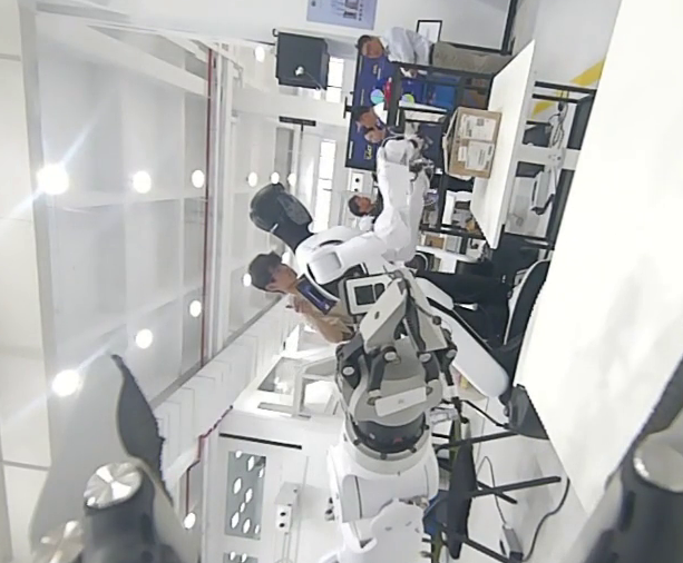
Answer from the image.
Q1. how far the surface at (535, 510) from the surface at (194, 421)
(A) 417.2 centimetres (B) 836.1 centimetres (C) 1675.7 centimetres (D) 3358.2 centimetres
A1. A

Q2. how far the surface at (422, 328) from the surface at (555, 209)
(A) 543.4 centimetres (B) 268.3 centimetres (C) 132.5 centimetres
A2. B

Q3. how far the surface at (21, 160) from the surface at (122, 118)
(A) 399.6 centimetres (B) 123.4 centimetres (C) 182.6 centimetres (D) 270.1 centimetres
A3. B

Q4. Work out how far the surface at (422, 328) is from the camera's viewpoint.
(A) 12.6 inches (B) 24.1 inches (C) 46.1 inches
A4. A

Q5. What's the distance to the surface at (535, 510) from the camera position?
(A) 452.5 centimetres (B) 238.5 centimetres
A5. B

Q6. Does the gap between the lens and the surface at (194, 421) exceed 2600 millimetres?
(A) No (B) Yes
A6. B

